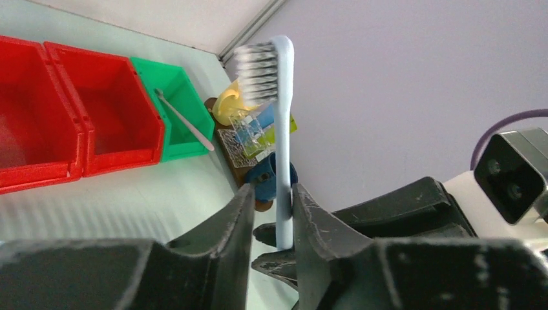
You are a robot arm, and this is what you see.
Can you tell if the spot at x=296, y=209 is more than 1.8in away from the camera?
Yes.

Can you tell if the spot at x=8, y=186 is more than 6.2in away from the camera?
Yes.

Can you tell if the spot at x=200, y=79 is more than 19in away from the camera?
Yes.

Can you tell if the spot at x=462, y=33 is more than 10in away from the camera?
Yes.

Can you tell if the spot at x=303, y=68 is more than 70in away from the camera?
No.

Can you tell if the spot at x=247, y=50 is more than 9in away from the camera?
No.

